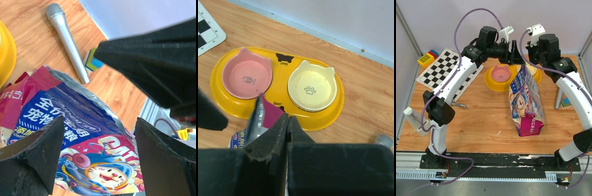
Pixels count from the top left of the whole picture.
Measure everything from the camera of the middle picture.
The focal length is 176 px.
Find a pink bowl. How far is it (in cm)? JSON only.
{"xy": [246, 77], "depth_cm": 47.4}
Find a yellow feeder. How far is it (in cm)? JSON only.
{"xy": [281, 87], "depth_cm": 45.2}
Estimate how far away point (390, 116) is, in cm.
51.5
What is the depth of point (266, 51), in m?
0.480
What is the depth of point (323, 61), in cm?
53.5
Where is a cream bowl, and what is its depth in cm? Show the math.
Position in the image: (311, 85)
Edge pixels: (288, 80), (336, 94)
Apparent span = sqrt((336 - 288)**2 + (94 - 80)**2) = 50 px
Actual span ~ 12.9 cm
Depth = focal length * actual span / apparent span = 176 * 12.9 / 50 = 45.4 cm
